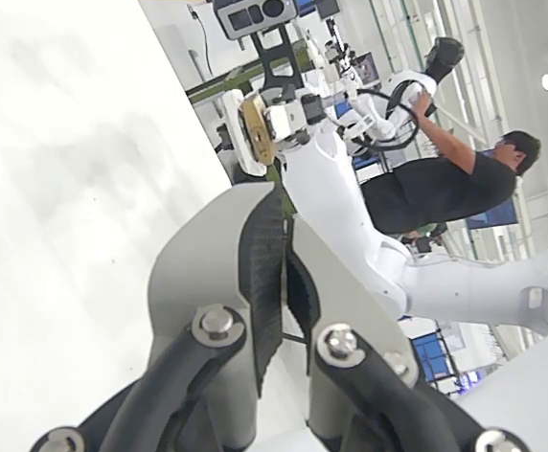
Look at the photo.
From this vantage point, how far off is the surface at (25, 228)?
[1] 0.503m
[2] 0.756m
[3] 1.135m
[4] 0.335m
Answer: 4
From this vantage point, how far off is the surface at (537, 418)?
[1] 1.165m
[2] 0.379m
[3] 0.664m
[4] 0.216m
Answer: 2
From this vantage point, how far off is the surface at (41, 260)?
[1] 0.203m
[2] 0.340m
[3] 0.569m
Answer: 2
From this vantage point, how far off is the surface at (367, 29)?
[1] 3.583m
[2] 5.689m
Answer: 2
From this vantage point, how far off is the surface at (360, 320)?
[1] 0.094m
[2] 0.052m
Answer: 1
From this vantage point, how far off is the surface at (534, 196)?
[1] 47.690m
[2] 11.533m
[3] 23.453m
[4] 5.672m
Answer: 4
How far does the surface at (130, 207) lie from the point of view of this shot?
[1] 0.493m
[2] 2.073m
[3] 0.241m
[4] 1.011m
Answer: 1
